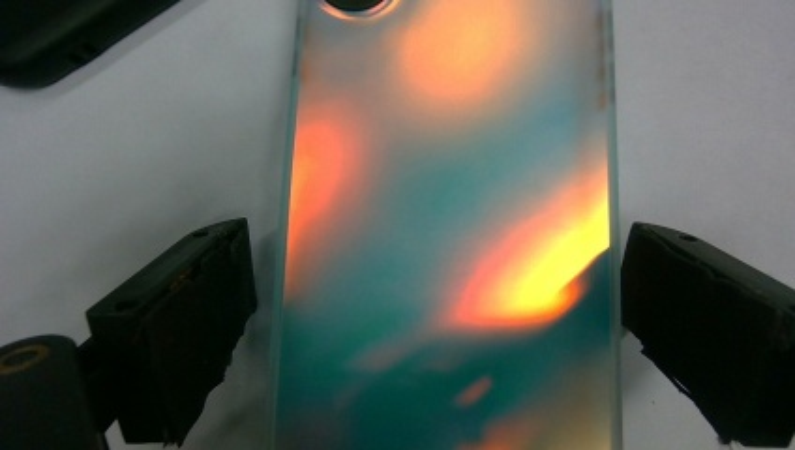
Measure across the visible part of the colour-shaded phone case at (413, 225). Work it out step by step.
Real size ≈ 7.5 cm
Edges: (287, 225), (612, 225)
Apparent size = 612 - 287 = 325 px
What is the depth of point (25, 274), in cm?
9.7
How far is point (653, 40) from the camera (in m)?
0.10
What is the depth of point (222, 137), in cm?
10.1
